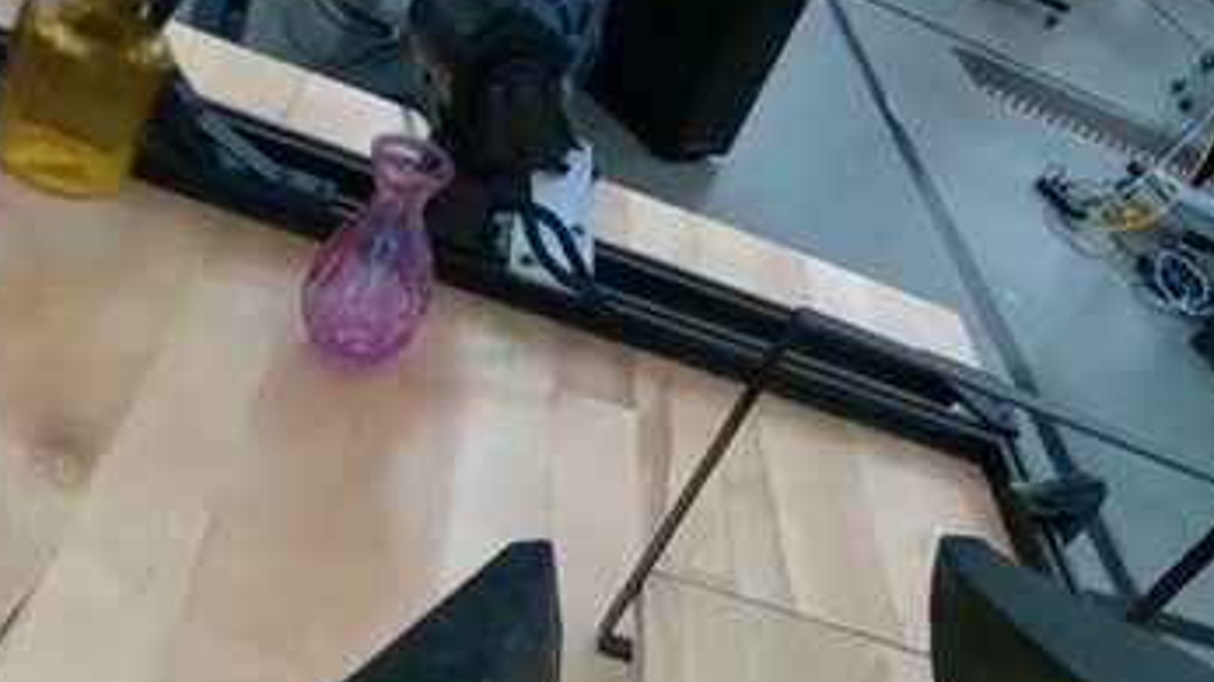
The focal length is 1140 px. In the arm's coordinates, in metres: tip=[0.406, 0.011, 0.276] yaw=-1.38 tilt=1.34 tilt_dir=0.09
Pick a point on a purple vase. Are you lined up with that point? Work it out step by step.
Purple vase: at (369, 285)
Going straight down, the gripper lands: below the image
Error right in the image ≈ -0.052 m
Error up in the image ≈ 0.390 m
Image right, in the arm's axes = (cos(yaw), sin(yaw)) = (cos(-1.38), sin(-1.38)) = (0.190, -0.982)
Image up, in the arm's axes = (-sin(yaw), cos(yaw)) = (0.982, 0.190)
Move = error right * image right + error up * image up = -0.052 * (0.190, -0.982) + 0.390 * (0.982, 0.190) = (0.373, 0.125) m
Target = tip + move = (0.406, 0.011) + (0.373, 0.125) = (0.779, 0.136) m
Distance to move = sqrt(0.373^2 + 0.125^2) = 0.393 m
Lined up (within 0.02 m)? 0.393 >= 0.02, so no
